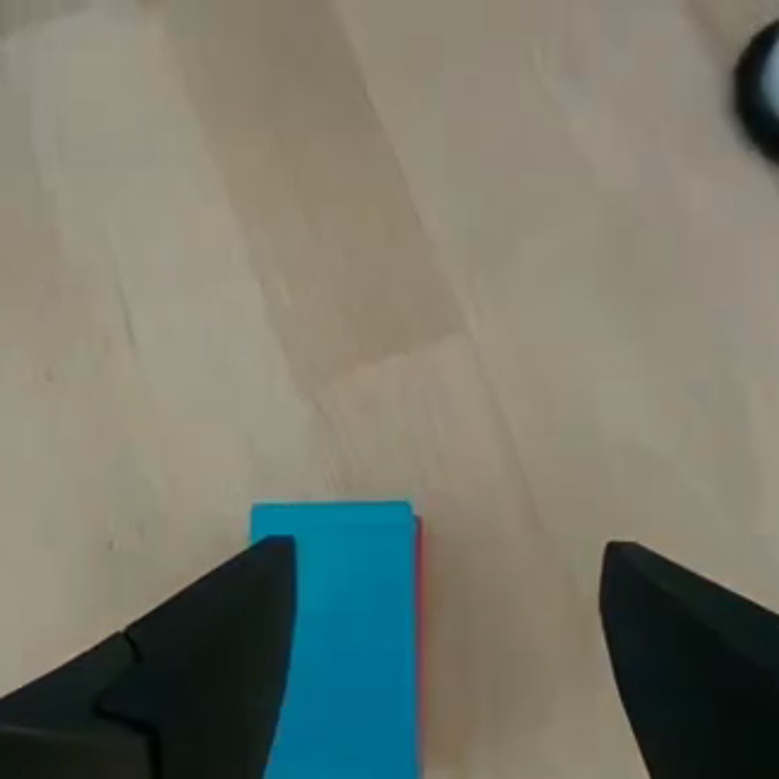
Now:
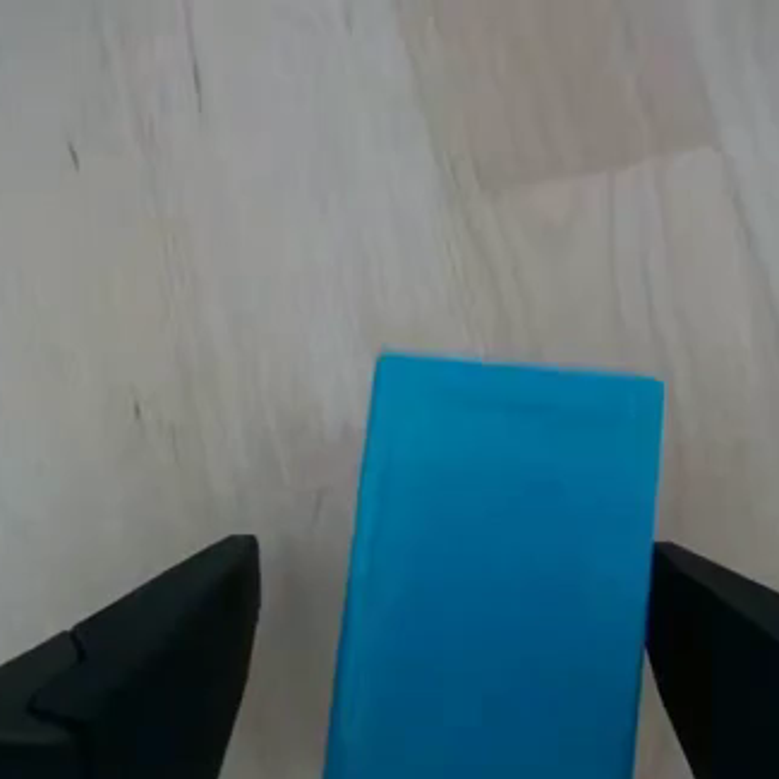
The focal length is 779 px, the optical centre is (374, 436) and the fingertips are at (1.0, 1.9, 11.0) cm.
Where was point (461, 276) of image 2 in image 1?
[313, 437]
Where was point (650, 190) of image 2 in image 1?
[426, 365]
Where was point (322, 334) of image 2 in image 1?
[229, 483]
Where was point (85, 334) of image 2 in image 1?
[70, 494]
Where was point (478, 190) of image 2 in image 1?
[316, 381]
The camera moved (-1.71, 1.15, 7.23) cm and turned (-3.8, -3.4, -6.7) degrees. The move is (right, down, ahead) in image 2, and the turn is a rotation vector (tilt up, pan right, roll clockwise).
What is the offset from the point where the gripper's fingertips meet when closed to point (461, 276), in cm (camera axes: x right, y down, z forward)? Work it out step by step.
In image 1: (313, 437)
Lens distortion: small
With the camera's turn undone = (313, 437) rotated by (3.8, 3.4, 6.7) degrees = (362, 381)
Disparity in y = 381 - 276 = 105 px
Pixels from centre = 381 - 436 = -55 px
Depth = (focal length · move down - pixels from centre · move ahead) / disparity = (779 · 1.15 - (-55) · 7.23) / 105 = (895.85 - (-397.65)) / 105 = 1293.5 / 105 = 12.3 cm
Right of the camera = (x - centre x) · depth / focal length = (461 - 374) · 12.3 / 779 = 1.4 cm
Down from the camera = (y - centre y) · depth / focal length = (276 - 436) · 12.3 / 779 = -2.5 cm
Offset = (right, down, depth) - fingertips = (1.4, -2.5, 12.3) - (1.0, 1.9, 11.0) = (0.4, -4.4, 1.3) cm
Between the fingers? no
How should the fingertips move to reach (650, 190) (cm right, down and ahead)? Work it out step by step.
In image 1: (426, 365)
Lens distortion: small
With the camera's turn undone = (426, 365) rotated by (3.8, 3.4, 6.7) degrees = (484, 321)
Disparity in x = 484 - 650 = -166 px
Pixels from centre = 484 - 374 = 110 px
Depth = (focal length · move right - pixels from centre · move ahead) / disparity = (779 · (-1.71) - 110 · 7.23) / (-166) = (-1332.09 - 795.3) / (-166) = -2127.39 / (-166) = 12.8 cm
Right of the camera = (x - centre x) · depth / focal length = (650 - 374) · 12.8 / 779 = 4.5 cm
Down from the camera = (y - centre y) · depth / focal length = (190 - 436) · 12.8 / 779 = -4.0 cm
Offset = (right, down, depth) - fingertips = (4.5, -4.0, 12.8) - (1.0, 1.9, 11.0) = (3.5, -5.9, 1.8) cm
Between the fingers? no
